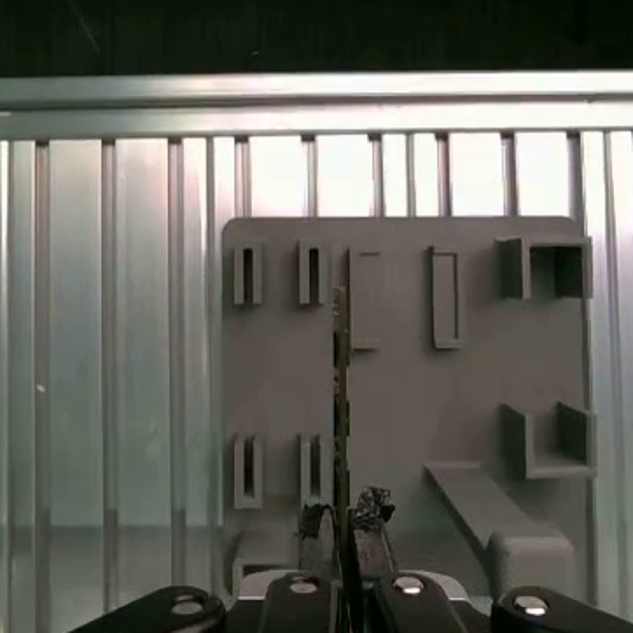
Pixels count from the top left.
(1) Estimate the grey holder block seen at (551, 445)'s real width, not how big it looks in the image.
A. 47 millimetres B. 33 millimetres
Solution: A
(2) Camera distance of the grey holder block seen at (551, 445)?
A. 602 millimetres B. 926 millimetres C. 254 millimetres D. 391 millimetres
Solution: D
